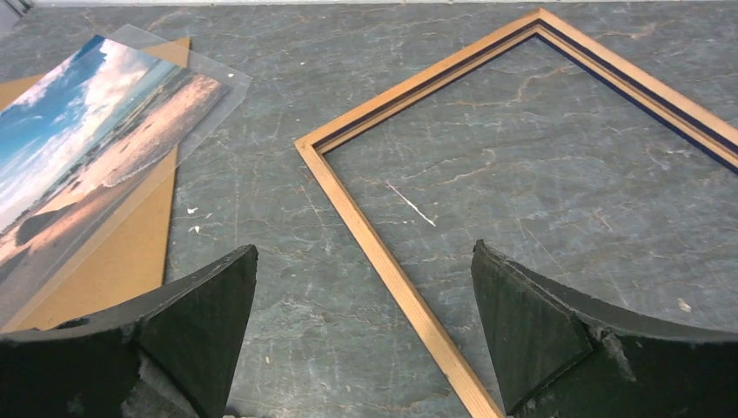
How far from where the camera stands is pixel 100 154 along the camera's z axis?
0.456 metres

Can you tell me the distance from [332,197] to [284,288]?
95 mm

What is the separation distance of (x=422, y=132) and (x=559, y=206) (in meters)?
0.154

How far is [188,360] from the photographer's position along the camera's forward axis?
9.1cm

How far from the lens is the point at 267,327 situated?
327 millimetres

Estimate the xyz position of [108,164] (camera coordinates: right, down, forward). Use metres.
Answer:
(-0.309, -0.055, 0.446)

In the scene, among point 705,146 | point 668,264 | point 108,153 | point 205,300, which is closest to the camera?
point 205,300

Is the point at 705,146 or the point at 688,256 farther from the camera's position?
the point at 705,146

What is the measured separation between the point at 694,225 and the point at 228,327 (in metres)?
0.378

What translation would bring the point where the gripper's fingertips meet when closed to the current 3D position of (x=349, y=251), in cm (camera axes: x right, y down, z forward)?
(-1.5, 2.1, 20.0)

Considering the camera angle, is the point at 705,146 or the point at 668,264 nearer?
the point at 668,264

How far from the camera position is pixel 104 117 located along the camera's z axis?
0.486m

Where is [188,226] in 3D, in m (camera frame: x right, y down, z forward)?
(-0.186, 0.017, 0.390)

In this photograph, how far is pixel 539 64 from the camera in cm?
42.7

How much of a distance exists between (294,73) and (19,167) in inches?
14.28

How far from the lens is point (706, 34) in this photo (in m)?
0.413

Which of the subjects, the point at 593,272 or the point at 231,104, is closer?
the point at 593,272

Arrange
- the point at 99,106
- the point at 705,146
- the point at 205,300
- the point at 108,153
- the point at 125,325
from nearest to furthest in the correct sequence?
the point at 125,325, the point at 205,300, the point at 705,146, the point at 108,153, the point at 99,106

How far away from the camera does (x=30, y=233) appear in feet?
1.352

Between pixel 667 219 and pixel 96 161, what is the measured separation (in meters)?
0.605

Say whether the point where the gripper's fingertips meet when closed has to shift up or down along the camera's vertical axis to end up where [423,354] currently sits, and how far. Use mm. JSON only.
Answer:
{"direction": "down", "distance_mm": 98}

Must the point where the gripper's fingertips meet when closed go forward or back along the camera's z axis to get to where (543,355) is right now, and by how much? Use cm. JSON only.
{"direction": "back", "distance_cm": 6.1}

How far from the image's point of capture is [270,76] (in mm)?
485

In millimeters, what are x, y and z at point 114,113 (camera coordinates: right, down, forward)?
(-331, -127, 488)

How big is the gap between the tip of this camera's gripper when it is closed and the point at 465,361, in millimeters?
182

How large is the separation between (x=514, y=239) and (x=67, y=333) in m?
0.324

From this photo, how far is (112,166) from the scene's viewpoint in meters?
0.443
